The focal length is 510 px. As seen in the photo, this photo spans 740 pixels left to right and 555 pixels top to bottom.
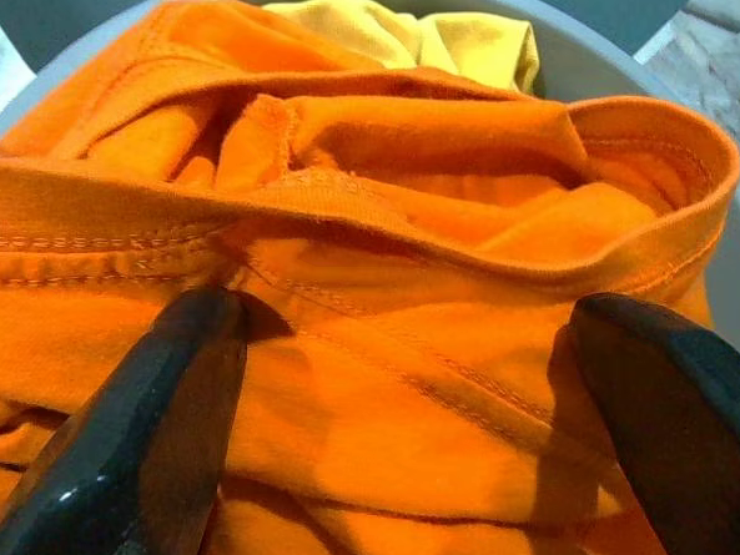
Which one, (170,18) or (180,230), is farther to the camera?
(170,18)

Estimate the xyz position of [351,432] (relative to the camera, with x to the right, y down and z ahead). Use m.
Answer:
(-0.003, 0.029, 0.093)

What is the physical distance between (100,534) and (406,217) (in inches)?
3.01

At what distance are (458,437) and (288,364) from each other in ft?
0.115

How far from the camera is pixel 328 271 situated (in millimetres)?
99

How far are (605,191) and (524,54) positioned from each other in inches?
4.04

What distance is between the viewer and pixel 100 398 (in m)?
0.065

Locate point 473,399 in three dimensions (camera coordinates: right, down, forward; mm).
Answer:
(20, 23, 95)

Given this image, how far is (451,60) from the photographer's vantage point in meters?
0.184

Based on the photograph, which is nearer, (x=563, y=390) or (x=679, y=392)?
(x=679, y=392)

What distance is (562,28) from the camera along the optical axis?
0.203 m

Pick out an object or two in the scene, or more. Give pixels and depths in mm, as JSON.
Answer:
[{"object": "folds", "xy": [414, 343], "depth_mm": 97}]

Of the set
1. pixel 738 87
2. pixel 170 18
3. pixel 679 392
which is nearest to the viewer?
pixel 679 392

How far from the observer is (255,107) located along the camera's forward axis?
0.108 m

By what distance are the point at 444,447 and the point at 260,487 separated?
0.115 ft

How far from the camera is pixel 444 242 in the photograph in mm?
95

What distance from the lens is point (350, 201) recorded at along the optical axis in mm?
96

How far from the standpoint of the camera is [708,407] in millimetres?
64
